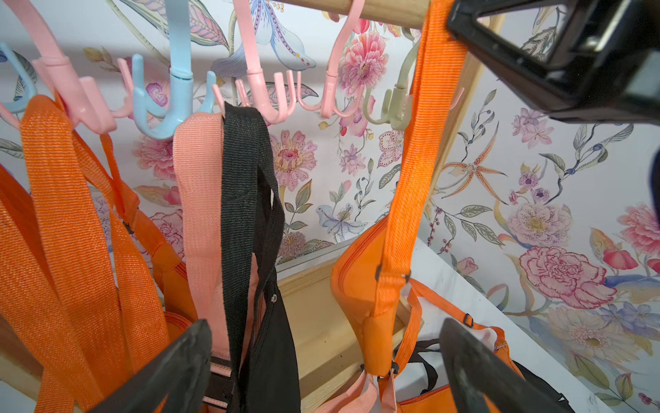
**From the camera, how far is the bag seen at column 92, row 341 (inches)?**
About 6.2 in.

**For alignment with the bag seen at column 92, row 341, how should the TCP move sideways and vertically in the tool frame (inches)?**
6.3 in to the left and 2.5 in down.

